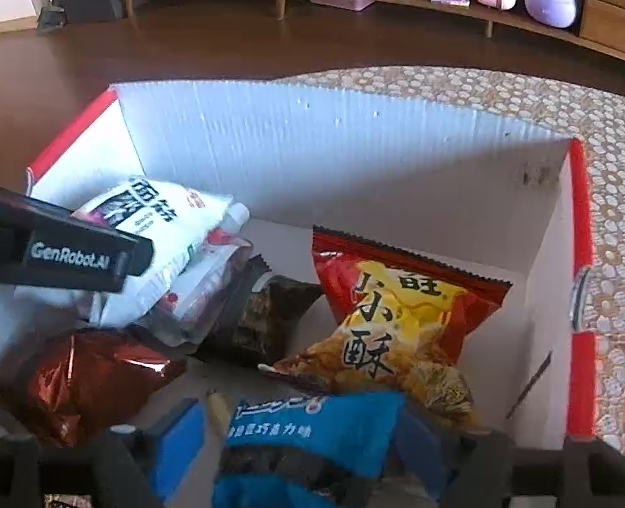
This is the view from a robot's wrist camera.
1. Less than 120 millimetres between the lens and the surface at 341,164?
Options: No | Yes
No
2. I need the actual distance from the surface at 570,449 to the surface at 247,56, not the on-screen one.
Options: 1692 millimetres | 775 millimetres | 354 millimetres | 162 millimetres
1692 millimetres
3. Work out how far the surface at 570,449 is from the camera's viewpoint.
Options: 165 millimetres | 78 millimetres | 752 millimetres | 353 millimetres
78 millimetres
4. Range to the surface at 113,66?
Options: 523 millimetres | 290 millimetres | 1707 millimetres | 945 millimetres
1707 millimetres
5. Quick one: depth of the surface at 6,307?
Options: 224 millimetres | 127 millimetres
224 millimetres
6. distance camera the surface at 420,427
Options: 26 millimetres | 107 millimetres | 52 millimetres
107 millimetres
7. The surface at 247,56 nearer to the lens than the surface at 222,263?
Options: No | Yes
No
